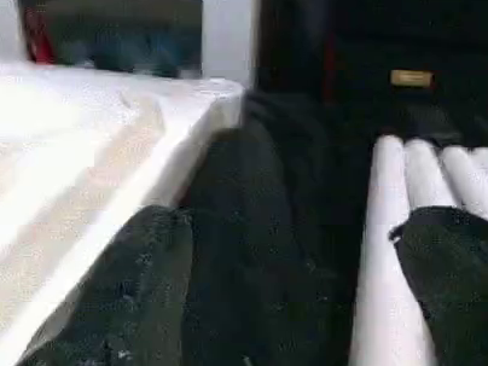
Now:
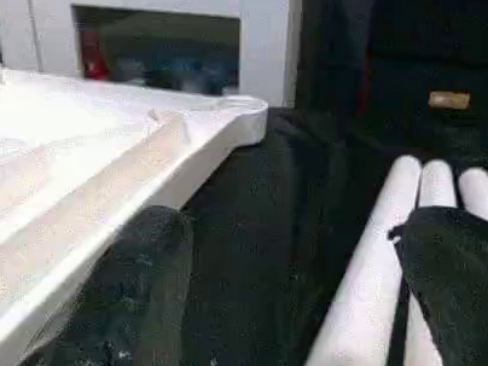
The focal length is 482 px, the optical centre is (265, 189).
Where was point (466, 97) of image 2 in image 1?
[429, 75]
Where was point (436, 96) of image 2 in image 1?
[401, 74]
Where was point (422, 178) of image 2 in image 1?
[406, 157]
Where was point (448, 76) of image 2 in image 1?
[411, 55]
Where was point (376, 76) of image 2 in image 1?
[340, 56]
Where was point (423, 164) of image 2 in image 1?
[404, 143]
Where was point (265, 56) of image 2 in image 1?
[228, 36]
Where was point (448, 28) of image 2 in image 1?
[411, 6]
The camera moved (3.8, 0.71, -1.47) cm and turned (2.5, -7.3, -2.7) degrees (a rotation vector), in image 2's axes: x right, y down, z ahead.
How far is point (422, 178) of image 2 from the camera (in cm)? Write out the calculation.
Match in image 1: (406, 157)
Lens distortion: small
Without the rotation = (406, 157) rotated by (-2.5, 7.3, 2.7) degrees = (476, 186)
Disparity in x = 476 − 422 = 54 px
Pixels from centre = 476 − 265 = 211 px
Depth = (focal length × move right − pixels from centre × move ahead) / disparity = (482 × 3.8 − 211 × (-1.47)) / 54 = (1831.6 − (-310.17)) / 54 = 2141.77 / 54 = 39.7 cm
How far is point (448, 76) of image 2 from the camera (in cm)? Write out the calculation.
Match in image 1: (411, 55)
Lens distortion: small
Without the rotation = (411, 55) rotated by (-2.5, 7.3, 2.7) degrees = (485, 80)
Disparity in x = 485 − 448 = 37 px
Pixels from centre = 485 − 265 = 220 px
Depth = (focal length × move right − pixels from centre × move ahead) / disparity = (482 × 3.8 − 220 × (-1.47)) / 37 = (1831.6 − (-323.4)) / 37 = 2155 / 37 = 58.2 cm
